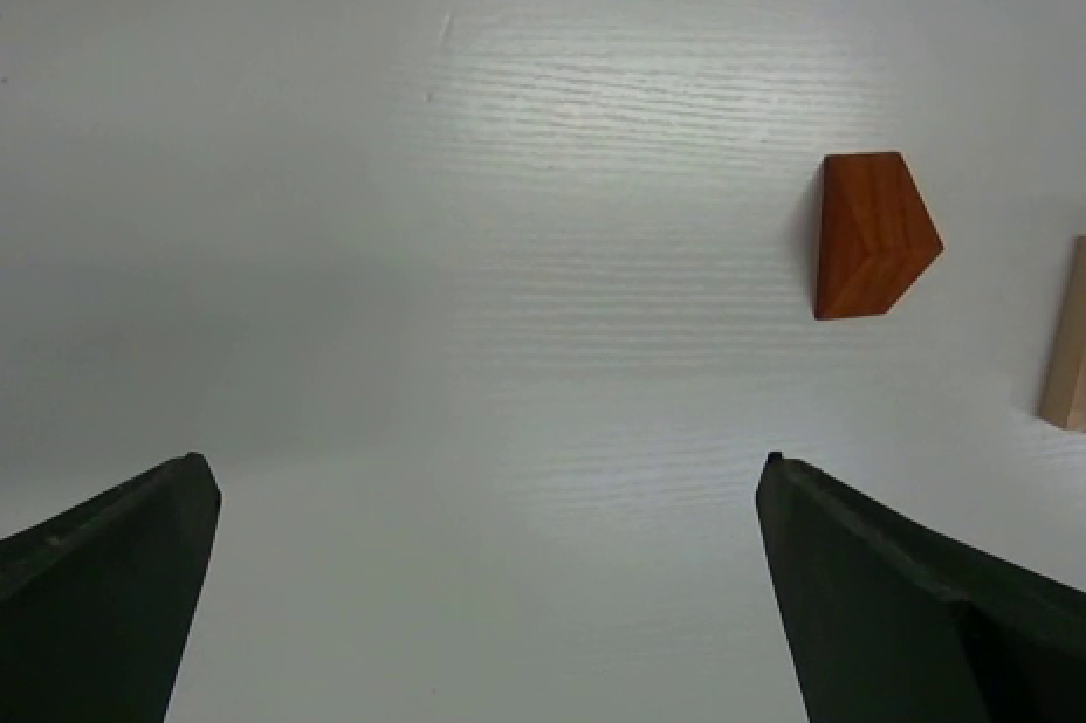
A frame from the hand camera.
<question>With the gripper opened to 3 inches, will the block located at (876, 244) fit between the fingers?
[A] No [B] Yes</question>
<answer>[B]</answer>
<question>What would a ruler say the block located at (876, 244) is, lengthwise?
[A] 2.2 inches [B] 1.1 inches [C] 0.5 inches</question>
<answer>[A]</answer>
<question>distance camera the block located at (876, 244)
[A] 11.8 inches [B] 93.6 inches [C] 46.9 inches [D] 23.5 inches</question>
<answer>[A]</answer>
